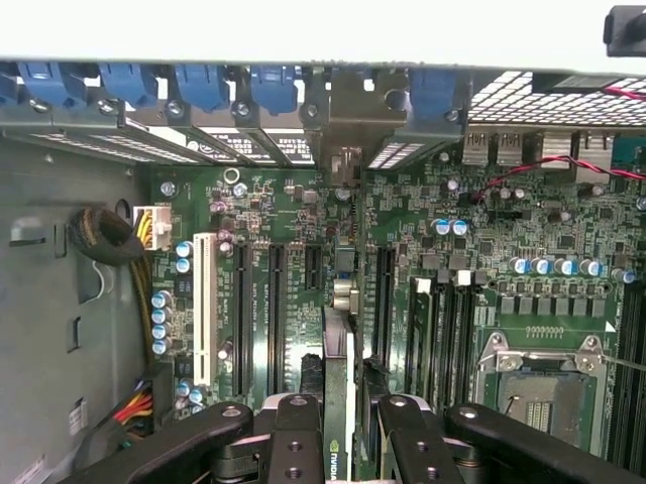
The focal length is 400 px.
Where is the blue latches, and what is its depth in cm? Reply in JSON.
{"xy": [202, 86], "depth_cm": 10.4}
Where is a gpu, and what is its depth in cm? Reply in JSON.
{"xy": [340, 363], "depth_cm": 13.5}
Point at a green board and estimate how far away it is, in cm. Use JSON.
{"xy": [293, 202], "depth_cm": 22.6}
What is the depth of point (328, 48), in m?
0.07
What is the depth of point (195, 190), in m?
0.23
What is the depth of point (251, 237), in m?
0.23
